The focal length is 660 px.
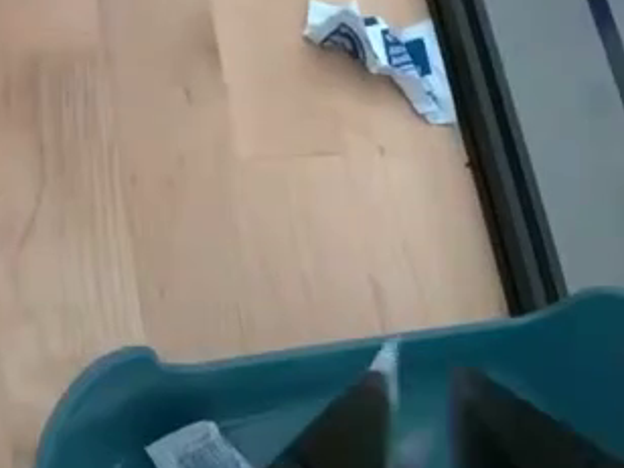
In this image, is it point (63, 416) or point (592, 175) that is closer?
point (63, 416)

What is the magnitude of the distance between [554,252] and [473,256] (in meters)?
0.035

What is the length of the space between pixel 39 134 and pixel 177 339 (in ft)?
0.303

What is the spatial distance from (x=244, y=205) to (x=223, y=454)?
9.8 cm

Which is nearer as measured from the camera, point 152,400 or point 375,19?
point 152,400

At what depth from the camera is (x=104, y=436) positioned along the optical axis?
18.1cm

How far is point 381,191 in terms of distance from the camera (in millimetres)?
285

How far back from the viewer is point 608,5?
1773mm

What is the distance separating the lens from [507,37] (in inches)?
62.64

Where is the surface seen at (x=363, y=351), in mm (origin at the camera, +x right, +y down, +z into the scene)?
(17, 39, 210)

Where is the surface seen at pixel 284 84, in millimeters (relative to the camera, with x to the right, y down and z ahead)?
(-11, -65, 292)

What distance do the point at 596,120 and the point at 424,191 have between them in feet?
4.794

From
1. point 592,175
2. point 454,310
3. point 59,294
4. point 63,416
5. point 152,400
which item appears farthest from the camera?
point 592,175

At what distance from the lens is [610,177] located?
1518mm

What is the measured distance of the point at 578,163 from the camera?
1.502 m

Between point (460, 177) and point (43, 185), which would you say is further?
point (460, 177)

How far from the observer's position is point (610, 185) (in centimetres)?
150.6

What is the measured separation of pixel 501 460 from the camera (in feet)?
0.241

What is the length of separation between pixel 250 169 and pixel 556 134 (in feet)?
4.579

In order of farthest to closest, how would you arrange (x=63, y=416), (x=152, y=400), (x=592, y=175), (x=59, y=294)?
(x=592, y=175)
(x=59, y=294)
(x=152, y=400)
(x=63, y=416)

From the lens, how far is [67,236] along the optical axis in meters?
0.240

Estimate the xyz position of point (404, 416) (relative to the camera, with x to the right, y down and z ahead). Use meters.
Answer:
(0.036, 0.071, 0.249)

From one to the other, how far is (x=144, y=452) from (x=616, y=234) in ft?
4.758
